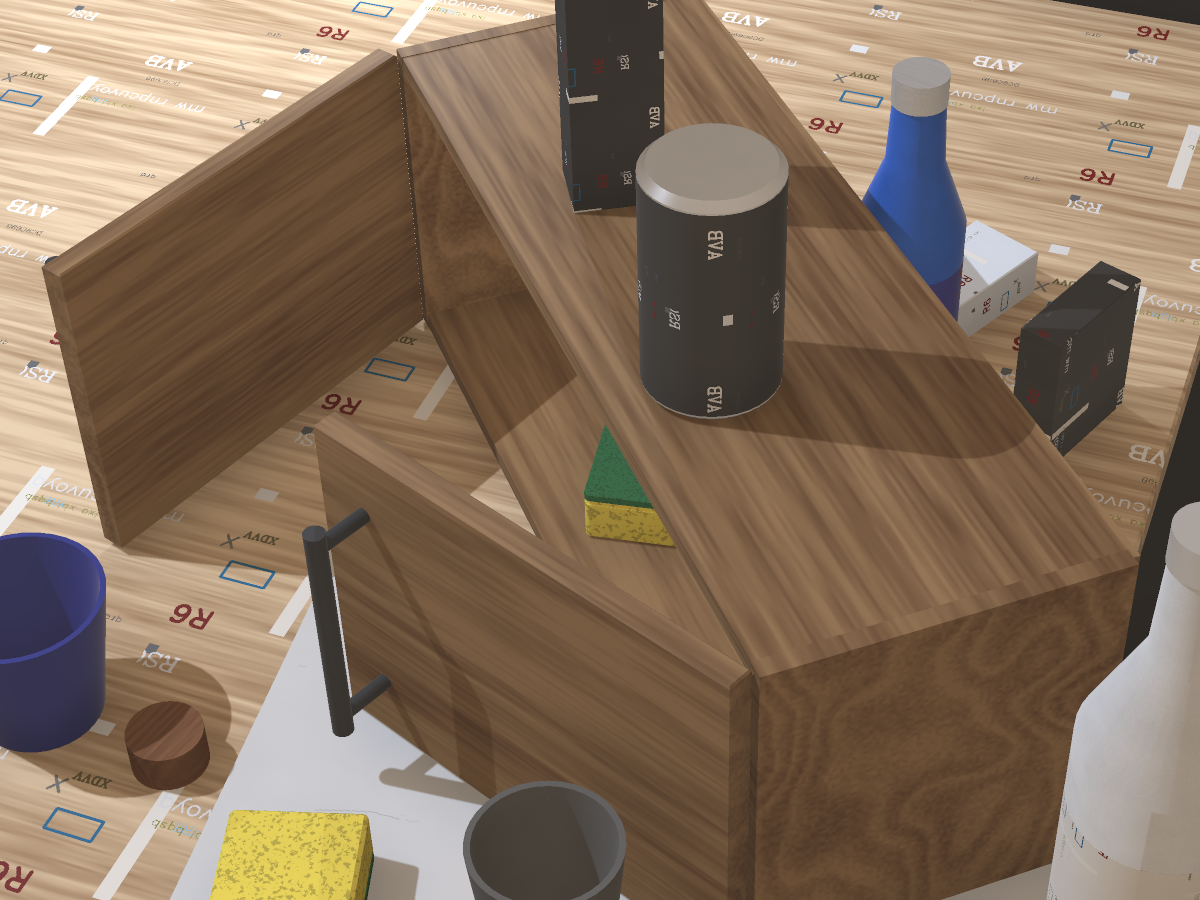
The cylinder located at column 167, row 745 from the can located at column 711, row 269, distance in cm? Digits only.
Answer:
37.5
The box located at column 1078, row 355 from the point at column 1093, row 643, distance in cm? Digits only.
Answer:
30.2
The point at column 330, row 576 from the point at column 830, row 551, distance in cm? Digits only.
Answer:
23.5
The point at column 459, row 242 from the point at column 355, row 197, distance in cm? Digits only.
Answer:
9.1
